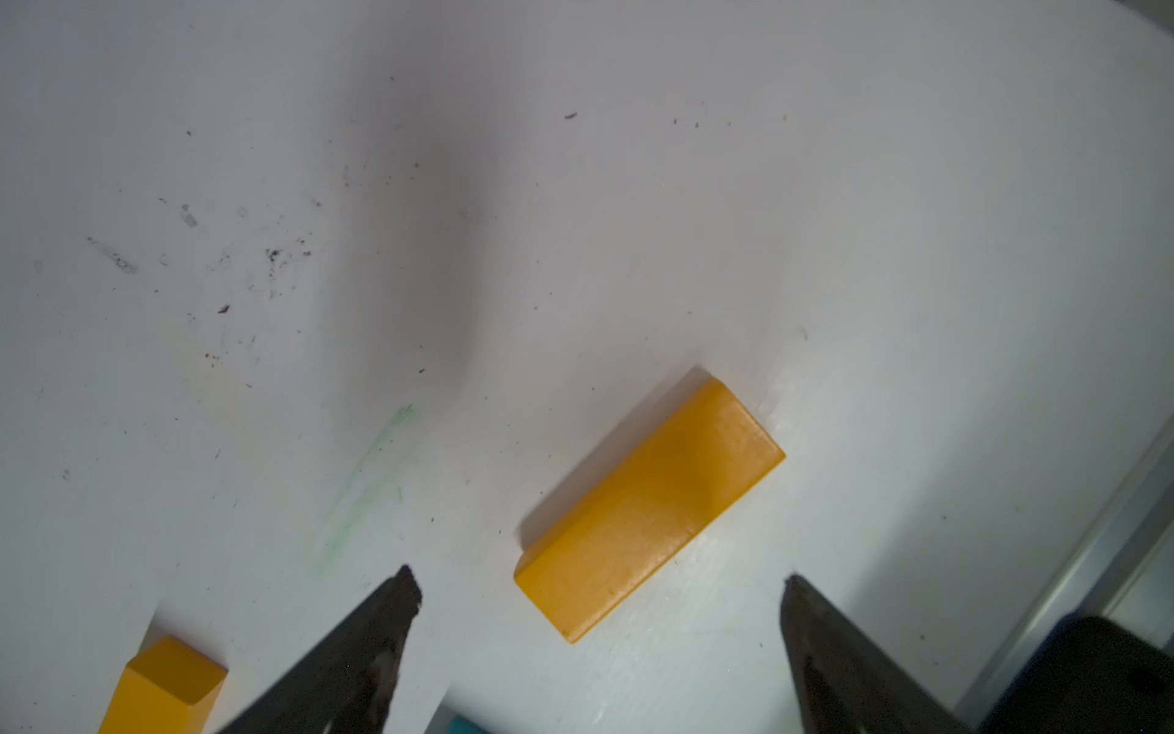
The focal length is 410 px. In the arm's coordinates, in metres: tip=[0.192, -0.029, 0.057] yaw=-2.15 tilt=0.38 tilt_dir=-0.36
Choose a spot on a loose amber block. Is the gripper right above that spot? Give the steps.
Loose amber block: at (647, 508)
Spot straight below the gripper: (598, 516)
Offset right in the image ~ 0.016 m
Offset up in the image ~ 0.002 m
Image right, in the arm's axes = (cos(yaw), sin(yaw)) = (cos(-2.15), sin(-2.15)) = (-0.547, -0.837)
Image up, in the arm's axes = (-sin(yaw), cos(yaw)) = (0.837, -0.547)
Move = offset right * image right + offset up * image up = 0.016 * (-0.547, -0.837) + 0.002 * (0.837, -0.547) = (-0.007, -0.014) m
New position = tip + move = (0.192, -0.029) + (-0.007, -0.014) = (0.185, -0.043) m
Length of the move = sqrt((-0.007)**2 + (-0.014)**2) = 0.016 m
Lined up (within 0.02 m)? 0.016 < 0.02, so yes
